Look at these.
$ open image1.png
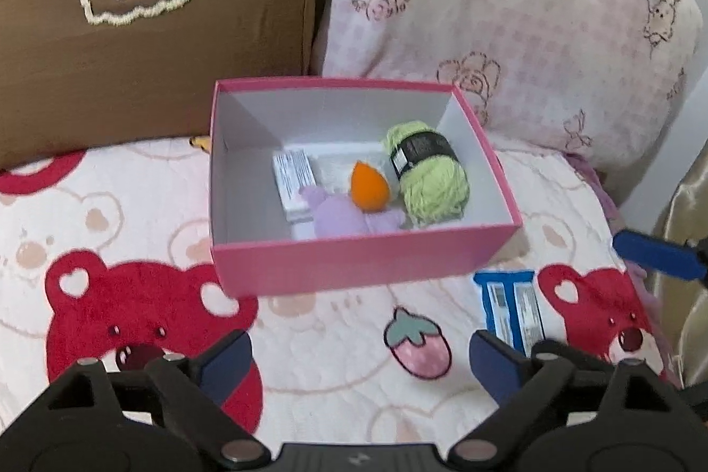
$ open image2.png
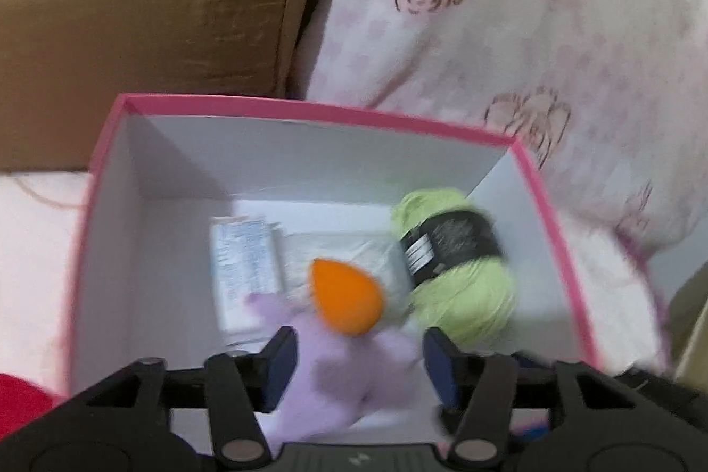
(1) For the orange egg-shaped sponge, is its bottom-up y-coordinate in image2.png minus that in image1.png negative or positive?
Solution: Negative.
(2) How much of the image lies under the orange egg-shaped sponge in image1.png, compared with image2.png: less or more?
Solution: More.
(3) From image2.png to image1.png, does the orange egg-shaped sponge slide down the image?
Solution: No.
